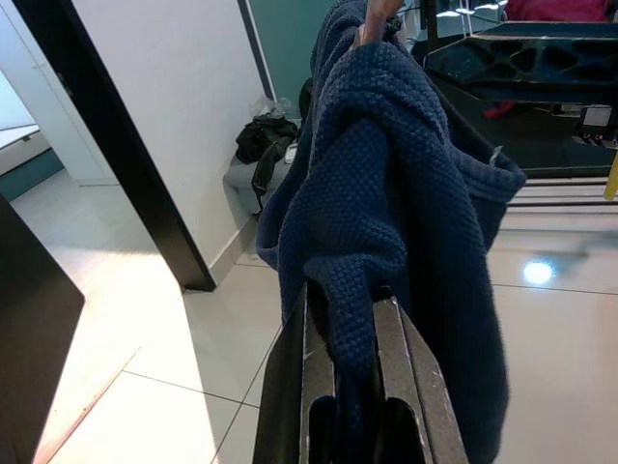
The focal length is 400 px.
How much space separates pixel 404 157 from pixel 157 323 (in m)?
1.35

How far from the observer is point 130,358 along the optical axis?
1.19m

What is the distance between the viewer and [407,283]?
0.320 feet

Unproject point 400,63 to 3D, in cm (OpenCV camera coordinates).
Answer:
(1.9, -3.7, 8.6)

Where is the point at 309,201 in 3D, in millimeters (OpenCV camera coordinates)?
(-1, -7, 90)

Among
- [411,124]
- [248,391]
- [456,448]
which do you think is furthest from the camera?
[248,391]

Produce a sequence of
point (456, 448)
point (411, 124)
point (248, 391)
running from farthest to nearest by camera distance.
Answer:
point (248, 391), point (411, 124), point (456, 448)

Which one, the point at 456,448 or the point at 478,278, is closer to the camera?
the point at 456,448

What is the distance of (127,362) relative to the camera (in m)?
1.17

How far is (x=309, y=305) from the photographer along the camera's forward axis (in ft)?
0.27

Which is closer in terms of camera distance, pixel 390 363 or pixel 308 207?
pixel 390 363

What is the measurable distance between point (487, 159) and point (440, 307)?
0.260 feet

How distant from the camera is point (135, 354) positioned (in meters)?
1.19

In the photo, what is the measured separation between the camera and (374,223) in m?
0.08

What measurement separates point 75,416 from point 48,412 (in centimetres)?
8.0

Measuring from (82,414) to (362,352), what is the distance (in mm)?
1269

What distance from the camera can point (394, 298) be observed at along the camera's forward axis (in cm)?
8.2

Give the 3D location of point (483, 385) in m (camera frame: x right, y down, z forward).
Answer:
(0.046, 0.042, 0.105)

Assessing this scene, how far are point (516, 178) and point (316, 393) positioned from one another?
11.6 centimetres

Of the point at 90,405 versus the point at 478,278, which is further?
the point at 90,405

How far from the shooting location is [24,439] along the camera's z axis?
0.96 meters

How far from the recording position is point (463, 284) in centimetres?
9.4

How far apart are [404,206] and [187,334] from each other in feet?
4.10
